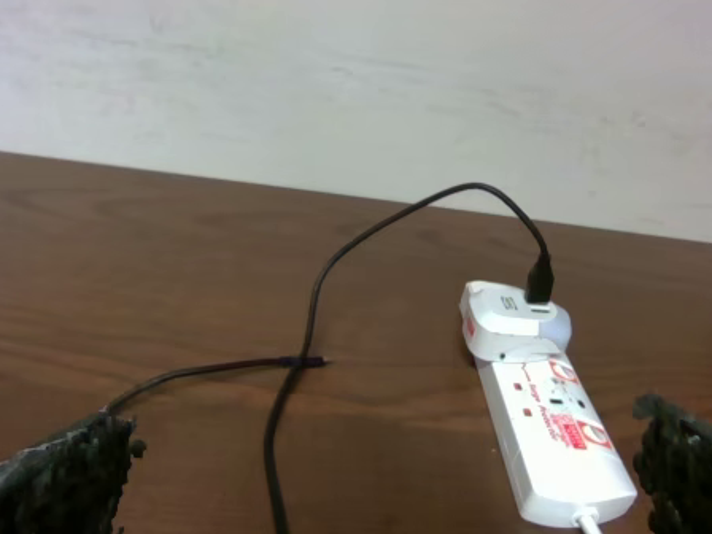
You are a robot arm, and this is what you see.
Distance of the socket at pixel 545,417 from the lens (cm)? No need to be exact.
29
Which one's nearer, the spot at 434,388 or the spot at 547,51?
spot at 434,388
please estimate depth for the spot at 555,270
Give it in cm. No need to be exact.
50
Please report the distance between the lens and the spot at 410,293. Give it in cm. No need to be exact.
44
